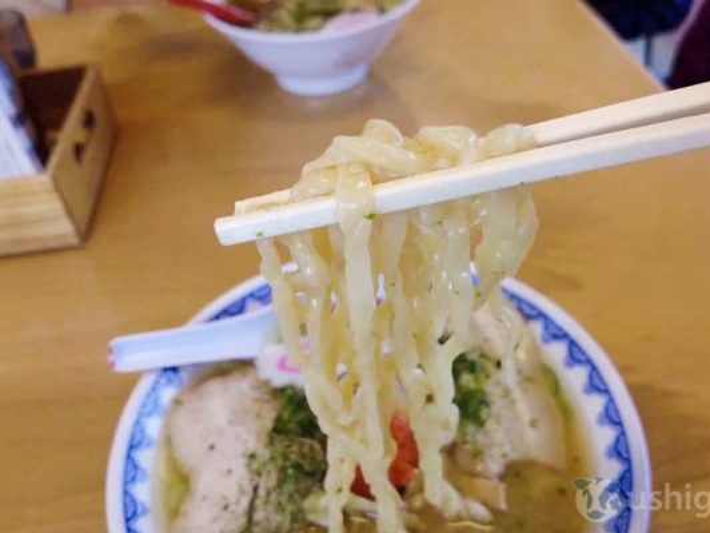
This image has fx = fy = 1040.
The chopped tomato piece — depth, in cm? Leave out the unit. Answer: 40
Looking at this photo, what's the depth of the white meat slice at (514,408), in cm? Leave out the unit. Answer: 40
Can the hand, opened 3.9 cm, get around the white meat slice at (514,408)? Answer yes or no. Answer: no
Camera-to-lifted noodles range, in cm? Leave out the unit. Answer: 35
